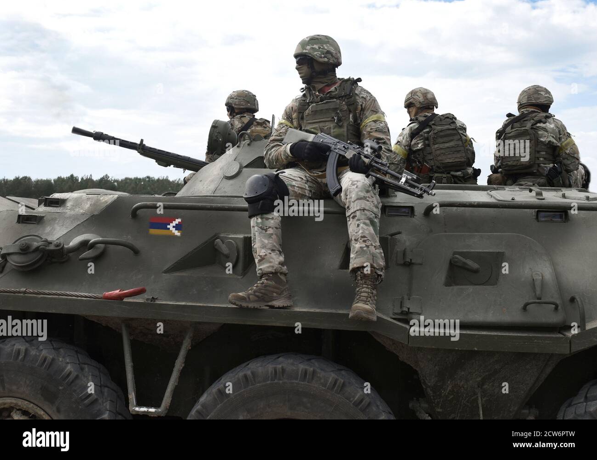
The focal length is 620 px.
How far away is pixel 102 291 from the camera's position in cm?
474

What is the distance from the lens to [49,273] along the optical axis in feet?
16.1

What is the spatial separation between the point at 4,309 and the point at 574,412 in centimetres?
418

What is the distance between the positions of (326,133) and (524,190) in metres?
1.81

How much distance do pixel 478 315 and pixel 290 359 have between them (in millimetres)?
1354

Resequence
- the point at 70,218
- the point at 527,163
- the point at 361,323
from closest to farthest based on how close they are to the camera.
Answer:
1. the point at 361,323
2. the point at 70,218
3. the point at 527,163

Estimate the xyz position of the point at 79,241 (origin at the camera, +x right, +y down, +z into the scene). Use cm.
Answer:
(-174, 9, 488)

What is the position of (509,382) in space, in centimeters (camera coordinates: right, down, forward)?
(149, 107, 433)

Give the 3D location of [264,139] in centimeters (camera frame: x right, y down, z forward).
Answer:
(-35, -93, 637)

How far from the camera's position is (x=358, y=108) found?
211 inches

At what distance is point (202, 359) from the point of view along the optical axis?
16.1 ft

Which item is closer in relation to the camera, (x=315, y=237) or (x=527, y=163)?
(x=315, y=237)

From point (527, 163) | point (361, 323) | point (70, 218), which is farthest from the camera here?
point (527, 163)

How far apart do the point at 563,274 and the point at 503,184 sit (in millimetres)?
2947

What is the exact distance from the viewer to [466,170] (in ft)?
24.1

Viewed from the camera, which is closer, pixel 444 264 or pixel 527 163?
pixel 444 264

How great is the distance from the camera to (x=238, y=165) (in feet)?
19.8

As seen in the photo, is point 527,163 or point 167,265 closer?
point 167,265

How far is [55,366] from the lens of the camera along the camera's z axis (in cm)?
458

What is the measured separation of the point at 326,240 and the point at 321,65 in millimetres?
1727

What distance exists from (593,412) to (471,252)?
1.32 m

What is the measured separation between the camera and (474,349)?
4.14 m

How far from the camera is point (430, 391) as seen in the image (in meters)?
4.42
